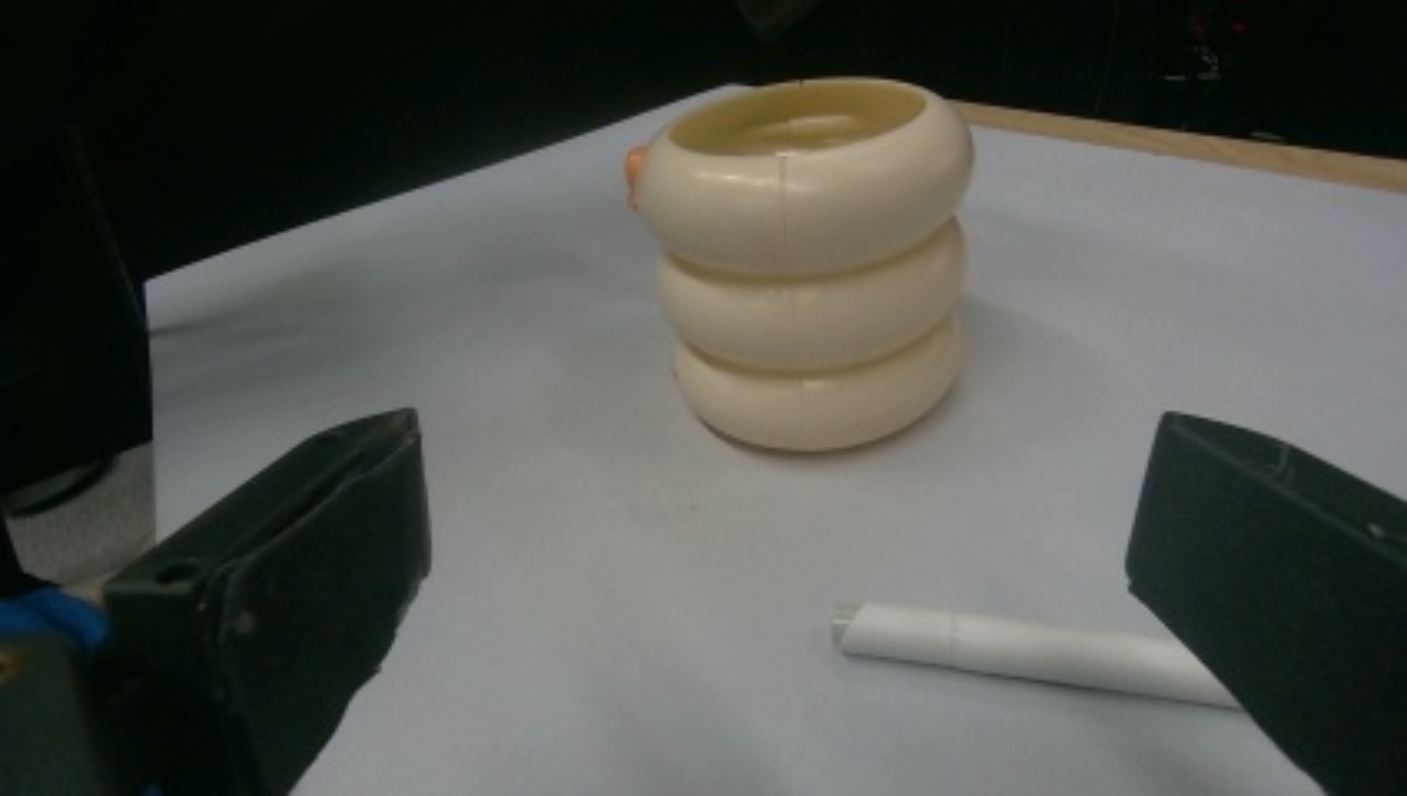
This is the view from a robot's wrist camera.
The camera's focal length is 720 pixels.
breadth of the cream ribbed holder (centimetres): 9
